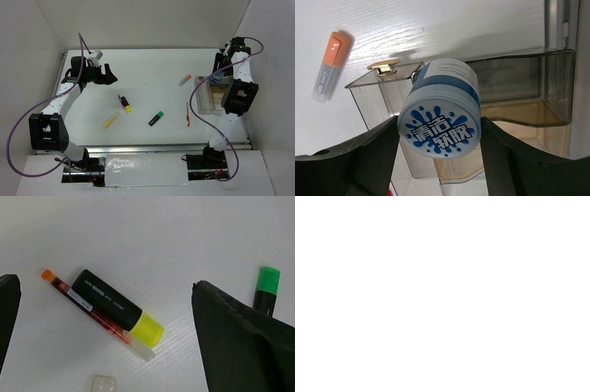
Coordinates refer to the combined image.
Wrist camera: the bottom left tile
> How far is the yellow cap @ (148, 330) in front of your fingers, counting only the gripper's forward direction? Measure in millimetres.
approx. 67 millimetres
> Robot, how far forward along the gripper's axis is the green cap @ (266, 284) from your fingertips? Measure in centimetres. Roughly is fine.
approx. 15 centimetres
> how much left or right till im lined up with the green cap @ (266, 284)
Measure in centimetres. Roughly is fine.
right 19 centimetres
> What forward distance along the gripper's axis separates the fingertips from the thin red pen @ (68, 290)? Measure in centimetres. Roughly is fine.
approx. 9 centimetres
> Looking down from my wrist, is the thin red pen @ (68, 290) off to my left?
yes
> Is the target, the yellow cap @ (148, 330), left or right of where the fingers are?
right
